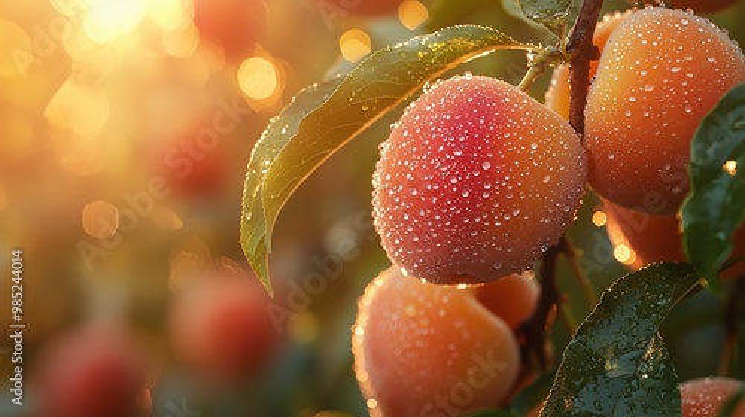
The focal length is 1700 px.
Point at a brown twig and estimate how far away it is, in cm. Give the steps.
Pixel: (541, 312)
Opposite edges: (529, 361), (555, 246)
Size in the image = sqrt((555 - 529)^2 + (361 - 246)^2) = 118 px
True size: about 3.2 cm
Depth = focal length * true size / size in the image = 1700 * 3.2 / 118 = 46.1 cm
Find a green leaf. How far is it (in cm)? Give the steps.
Pixel: (346, 121)
Opposite edges: (242, 216), (474, 26)
Size in the image = sqrt((474 - 242)^2 + (216 - 26)^2) = 300 px
True size: about 7.2 cm
Depth = focal length * true size / size in the image = 1700 * 7.2 / 300 = 40.8 cm
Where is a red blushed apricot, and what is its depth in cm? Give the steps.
Pixel: (476, 182)
Opposite edges: (386, 250), (559, 116)
Size in the image = sqrt((559 - 386)^2 + (250 - 116)^2) = 219 px
True size: about 4.9 cm
Depth = focal length * true size / size in the image = 1700 * 4.9 / 219 = 38.0 cm
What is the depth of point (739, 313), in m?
0.52
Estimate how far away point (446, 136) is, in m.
0.38
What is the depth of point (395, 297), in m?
0.46
